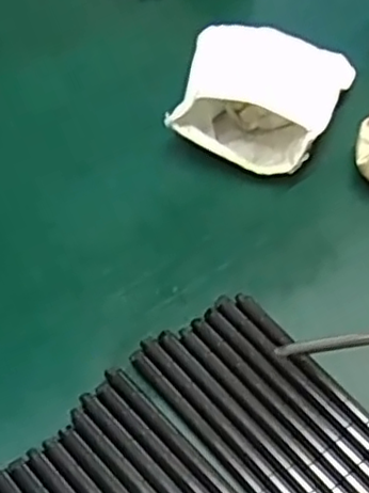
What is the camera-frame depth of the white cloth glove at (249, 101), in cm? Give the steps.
Opposite edges: (189, 70), (328, 126)
Physical size across the view ≈ 8.1 cm
Size in the image = sqrt((328 - 189)^2 + (126 - 70)^2) = 150 px
Focal length ≈ 700 px
Distance = focal length * physical size / size in the image = 700 * 8.1 / 150 = 37.8 cm
